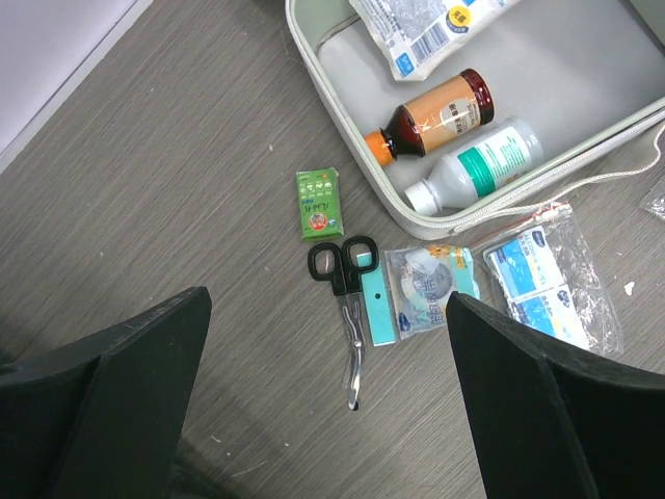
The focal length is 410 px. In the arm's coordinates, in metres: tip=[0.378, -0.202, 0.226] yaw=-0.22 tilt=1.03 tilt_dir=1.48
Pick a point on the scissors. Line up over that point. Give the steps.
Scissors: pixel (345, 274)
Where the gripper would land: (378, 302)
Error right in the picture: about -0.028 m
Error up in the picture: about 0.023 m
Picture right, in the arm's axes = (cos(yaw), sin(yaw)) = (cos(-0.22), sin(-0.22)) = (0.976, -0.218)
Picture up, in the arm's axes = (-sin(yaw), cos(yaw)) = (0.218, 0.976)
Move = error right * picture right + error up * picture up = -0.028 * (0.976, -0.218) + 0.023 * (0.218, 0.976) = (-0.022, 0.029) m
New position = tip + move = (0.378, -0.202) + (-0.022, 0.029) = (0.356, -0.173) m
Distance to move = sqrt((-0.022)^2 + 0.029^2) = 0.036 m
Lined up before moving (within 0.02 m)? 0.036 >= 0.02, so no
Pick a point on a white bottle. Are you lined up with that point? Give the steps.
White bottle: pixel (504, 153)
Where the gripper would land: (378, 302)
Error right in the picture: about 0.096 m
Error up in the picture: about 0.106 m
Picture right, in the arm's axes = (cos(yaw), sin(yaw)) = (cos(-0.22), sin(-0.22)) = (0.976, -0.218)
Picture up, in the arm's axes = (-sin(yaw), cos(yaw)) = (0.218, 0.976)
Move = error right * picture right + error up * picture up = 0.096 * (0.976, -0.218) + 0.106 * (0.218, 0.976) = (0.117, 0.083) m
New position = tip + move = (0.378, -0.202) + (0.117, 0.083) = (0.495, -0.119) m
Distance to move = sqrt(0.117^2 + 0.083^2) = 0.143 m
Lined up (within 0.02 m)? 0.143 >= 0.02, so no
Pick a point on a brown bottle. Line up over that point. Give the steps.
Brown bottle: pixel (458, 106)
Where the gripper would land: (378, 302)
Error right in the picture: about 0.066 m
Error up in the picture: about 0.144 m
Picture right, in the arm's axes = (cos(yaw), sin(yaw)) = (cos(-0.22), sin(-0.22)) = (0.976, -0.218)
Picture up, in the arm's axes = (-sin(yaw), cos(yaw)) = (0.218, 0.976)
Move = error right * picture right + error up * picture up = 0.066 * (0.976, -0.218) + 0.144 * (0.218, 0.976) = (0.096, 0.126) m
New position = tip + move = (0.378, -0.202) + (0.096, 0.126) = (0.474, -0.076) m
Distance to move = sqrt(0.096^2 + 0.126^2) = 0.158 m
Lined up before moving (within 0.02 m)? 0.158 >= 0.02, so no
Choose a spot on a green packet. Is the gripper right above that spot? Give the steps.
Green packet: pixel (319, 205)
Where the gripper would land: (378, 302)
Error right in the picture: about -0.047 m
Error up in the picture: about 0.082 m
Picture right, in the arm's axes = (cos(yaw), sin(yaw)) = (cos(-0.22), sin(-0.22)) = (0.976, -0.218)
Picture up, in the arm's axes = (-sin(yaw), cos(yaw)) = (0.218, 0.976)
Move = error right * picture right + error up * picture up = -0.047 * (0.976, -0.218) + 0.082 * (0.218, 0.976) = (-0.028, 0.090) m
New position = tip + move = (0.378, -0.202) + (-0.028, 0.090) = (0.350, -0.112) m
Distance to move = sqrt((-0.028)^2 + 0.090^2) = 0.094 m
Lined up (within 0.02 m)? 0.094 >= 0.02, so no
